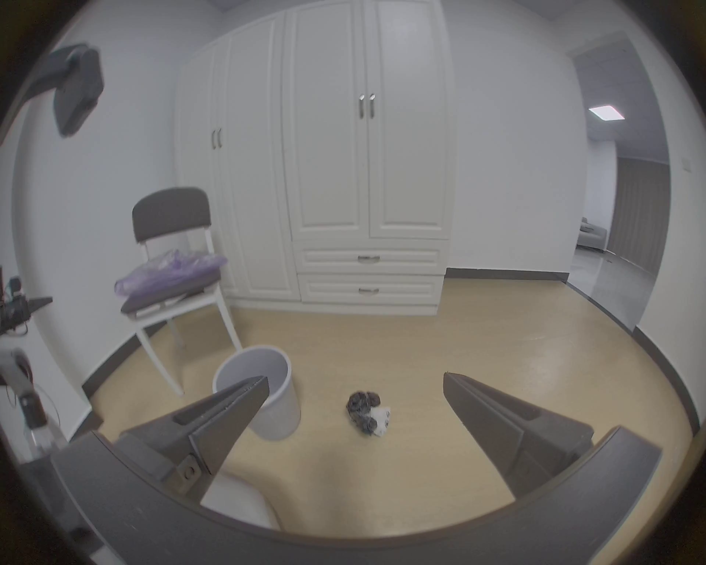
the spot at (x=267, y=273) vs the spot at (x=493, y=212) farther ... The spot at (x=493, y=212)
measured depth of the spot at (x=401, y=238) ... 88 cm
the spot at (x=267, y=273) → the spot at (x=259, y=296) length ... 19 cm
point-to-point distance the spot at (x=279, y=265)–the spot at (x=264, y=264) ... 10 cm
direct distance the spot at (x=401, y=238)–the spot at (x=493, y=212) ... 99 cm
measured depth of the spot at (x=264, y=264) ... 103 cm
